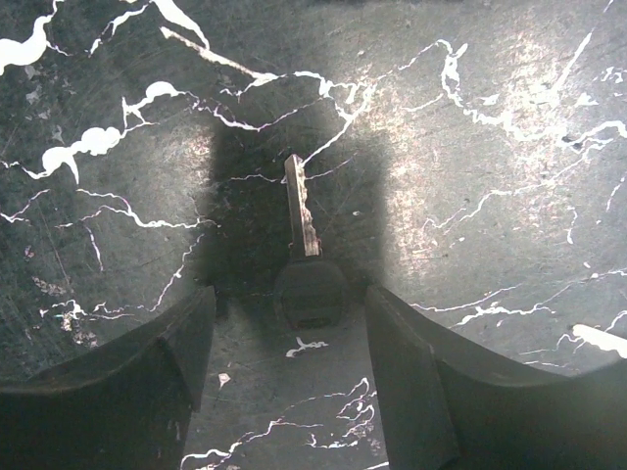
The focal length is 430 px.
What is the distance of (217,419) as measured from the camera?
16.8cm

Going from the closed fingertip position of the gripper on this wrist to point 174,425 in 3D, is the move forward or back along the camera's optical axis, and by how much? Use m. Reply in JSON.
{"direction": "back", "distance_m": 0.050}

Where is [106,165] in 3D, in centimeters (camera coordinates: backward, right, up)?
(-13.6, -6.8, 2.3)

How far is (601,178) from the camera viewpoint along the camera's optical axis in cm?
14.2

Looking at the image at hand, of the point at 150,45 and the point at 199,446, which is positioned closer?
the point at 150,45

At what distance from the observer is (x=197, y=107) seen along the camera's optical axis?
0.13 metres

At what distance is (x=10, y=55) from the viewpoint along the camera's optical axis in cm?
12.5

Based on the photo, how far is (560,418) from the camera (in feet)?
0.15

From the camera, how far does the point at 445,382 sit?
0.234 feet

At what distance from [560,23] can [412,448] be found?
0.409 feet

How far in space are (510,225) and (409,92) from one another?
57 millimetres

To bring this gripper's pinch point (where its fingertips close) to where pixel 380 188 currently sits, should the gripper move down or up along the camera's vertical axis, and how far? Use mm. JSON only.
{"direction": "up", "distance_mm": 34}

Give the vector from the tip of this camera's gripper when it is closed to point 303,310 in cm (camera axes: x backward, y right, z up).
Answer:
(-0.4, 1.0, -0.8)

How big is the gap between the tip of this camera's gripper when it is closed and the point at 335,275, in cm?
2.2

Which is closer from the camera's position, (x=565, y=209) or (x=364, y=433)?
(x=565, y=209)

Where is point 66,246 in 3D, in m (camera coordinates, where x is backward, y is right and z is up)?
(-0.144, -0.087, -0.004)

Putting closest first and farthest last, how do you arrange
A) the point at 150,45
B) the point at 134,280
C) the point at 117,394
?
the point at 117,394 → the point at 150,45 → the point at 134,280

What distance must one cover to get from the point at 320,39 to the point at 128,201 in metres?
0.08

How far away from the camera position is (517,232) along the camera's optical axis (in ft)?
0.48

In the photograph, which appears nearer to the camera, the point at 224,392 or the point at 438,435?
the point at 438,435

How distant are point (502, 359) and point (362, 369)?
0.09m

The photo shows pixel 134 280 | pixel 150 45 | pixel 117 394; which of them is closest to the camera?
pixel 117 394

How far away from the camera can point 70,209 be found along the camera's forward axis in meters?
0.14

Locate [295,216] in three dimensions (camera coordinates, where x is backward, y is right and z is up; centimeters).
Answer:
(-14.3, -0.6, 0.6)

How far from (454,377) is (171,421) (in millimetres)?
65

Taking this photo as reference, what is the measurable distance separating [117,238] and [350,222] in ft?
0.26

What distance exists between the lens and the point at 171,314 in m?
0.11
